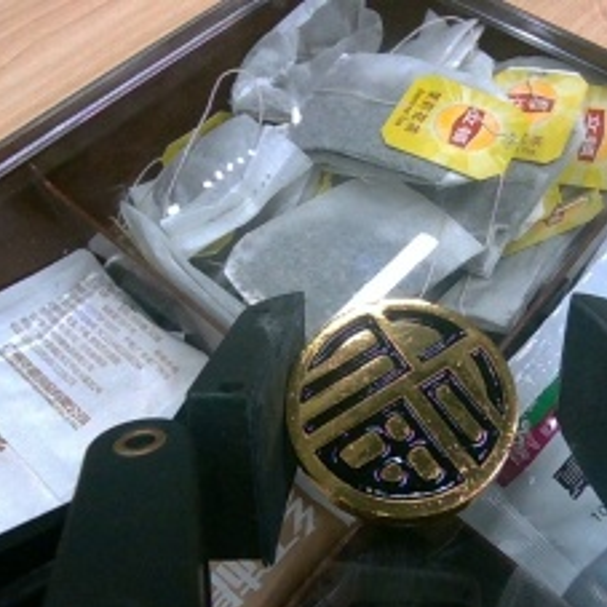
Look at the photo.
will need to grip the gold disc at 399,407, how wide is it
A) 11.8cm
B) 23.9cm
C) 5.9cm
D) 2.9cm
D
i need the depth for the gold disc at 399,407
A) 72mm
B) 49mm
A
